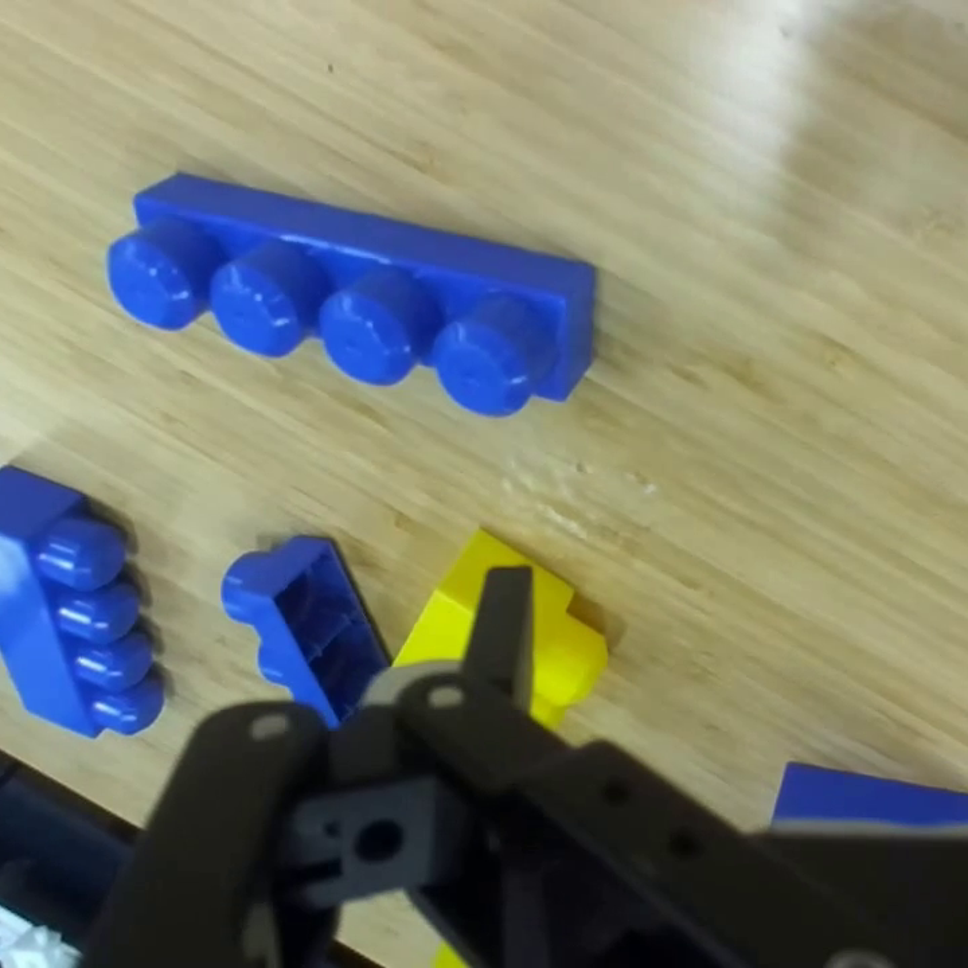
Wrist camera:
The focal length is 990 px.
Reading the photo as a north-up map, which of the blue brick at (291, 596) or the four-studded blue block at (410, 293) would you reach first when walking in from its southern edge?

The blue brick

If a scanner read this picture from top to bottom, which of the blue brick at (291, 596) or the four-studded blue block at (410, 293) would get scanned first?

The four-studded blue block

